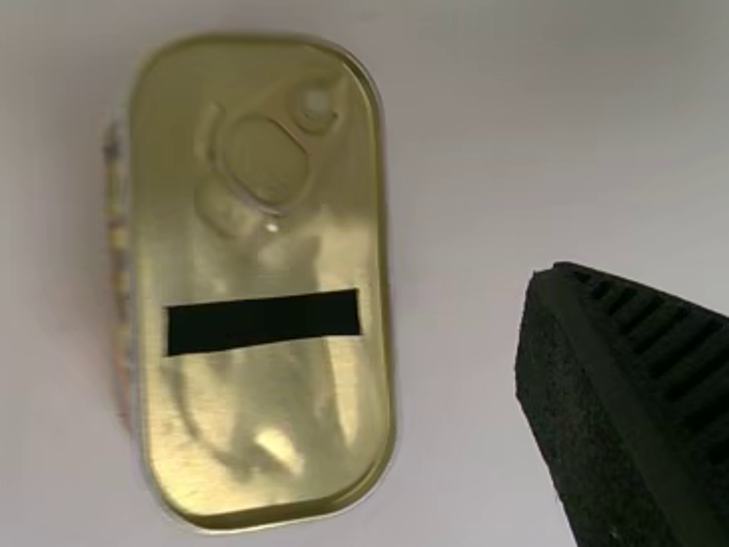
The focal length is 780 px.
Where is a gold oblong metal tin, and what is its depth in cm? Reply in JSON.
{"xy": [252, 194], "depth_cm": 15.9}
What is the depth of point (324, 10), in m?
0.210
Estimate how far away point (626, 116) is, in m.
0.242
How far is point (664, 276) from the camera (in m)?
0.246
